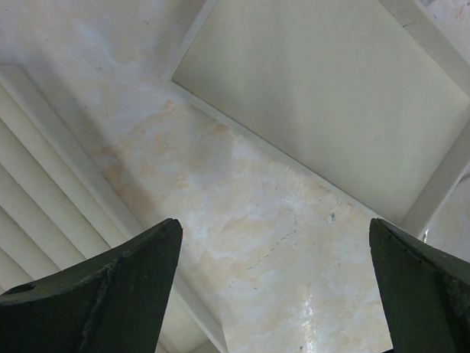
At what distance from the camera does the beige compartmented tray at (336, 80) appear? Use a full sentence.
The camera is separated from the beige compartmented tray at (336, 80) by 0.235 meters.
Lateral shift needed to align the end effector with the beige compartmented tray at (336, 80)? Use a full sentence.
For the fingers to line up with the beige compartmented tray at (336, 80), the hand should shift 0.045 meters right.
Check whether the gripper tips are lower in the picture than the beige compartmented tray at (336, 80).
Yes.
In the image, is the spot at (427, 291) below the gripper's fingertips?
Yes.
